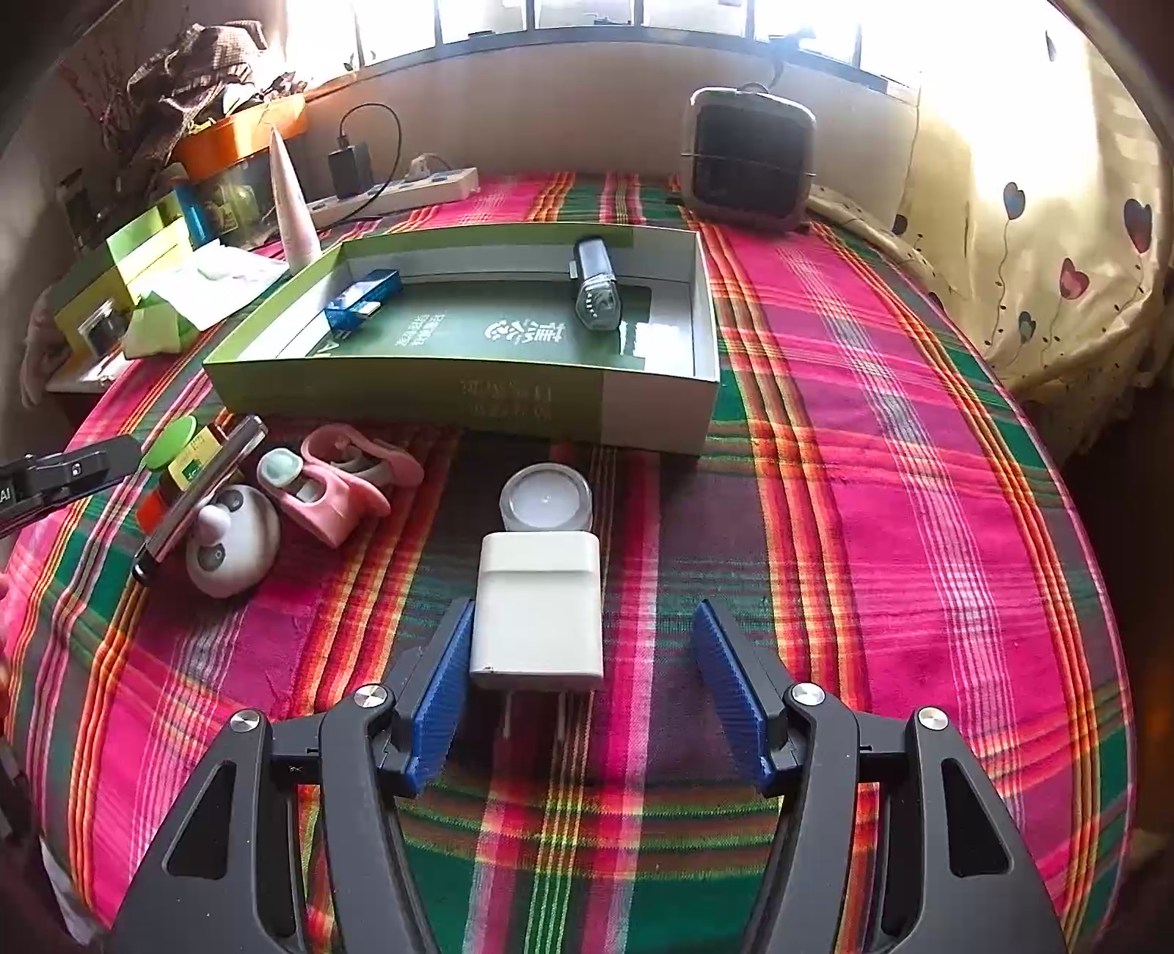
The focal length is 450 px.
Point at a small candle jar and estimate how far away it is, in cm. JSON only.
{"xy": [547, 503], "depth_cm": 13.2}
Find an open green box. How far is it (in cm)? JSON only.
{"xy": [470, 401], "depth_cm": 16.0}
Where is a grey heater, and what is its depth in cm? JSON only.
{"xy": [749, 158], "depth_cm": 28.9}
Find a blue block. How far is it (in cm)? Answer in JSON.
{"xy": [364, 298], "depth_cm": 22.7}
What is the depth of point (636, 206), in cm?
37.2
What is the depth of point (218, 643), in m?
0.116
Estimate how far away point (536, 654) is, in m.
0.100
